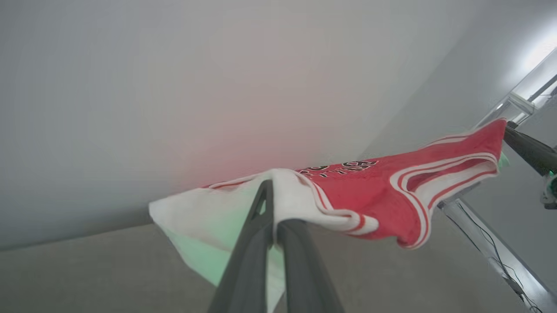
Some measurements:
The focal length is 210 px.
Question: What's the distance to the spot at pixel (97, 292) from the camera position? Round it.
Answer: The spot at pixel (97, 292) sits about 19 centimetres away.

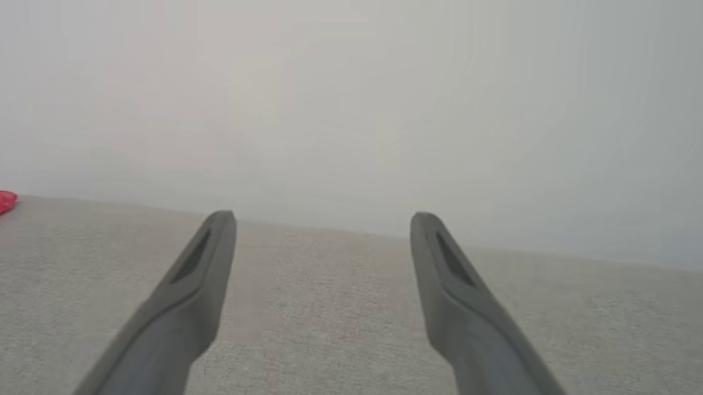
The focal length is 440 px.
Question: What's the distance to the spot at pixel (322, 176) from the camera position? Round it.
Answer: The spot at pixel (322, 176) sits about 57 centimetres away.

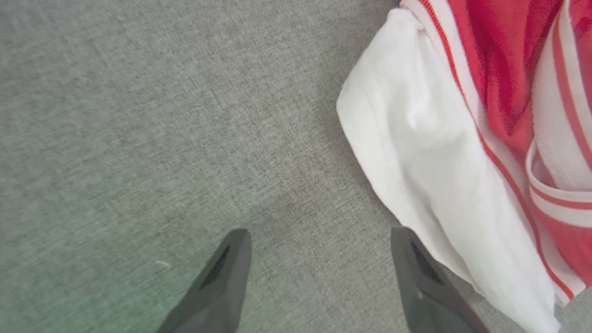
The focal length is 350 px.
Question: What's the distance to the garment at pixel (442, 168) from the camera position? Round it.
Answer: The garment at pixel (442, 168) sits about 13 centimetres away.

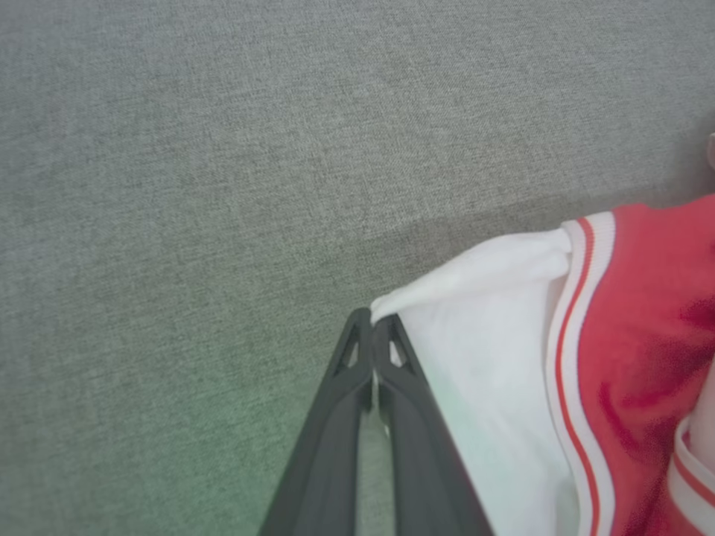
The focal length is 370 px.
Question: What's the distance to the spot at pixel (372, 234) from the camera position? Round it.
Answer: The spot at pixel (372, 234) sits about 15 centimetres away.

